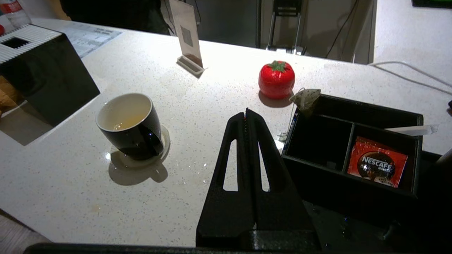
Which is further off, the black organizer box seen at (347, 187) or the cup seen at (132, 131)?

the cup

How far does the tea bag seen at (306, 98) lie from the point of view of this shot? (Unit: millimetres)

around 319 millimetres

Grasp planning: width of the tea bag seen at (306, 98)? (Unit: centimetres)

around 3.9 centimetres

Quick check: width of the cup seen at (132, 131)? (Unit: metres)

around 0.083 metres

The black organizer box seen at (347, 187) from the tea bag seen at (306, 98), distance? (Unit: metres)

around 0.128 metres

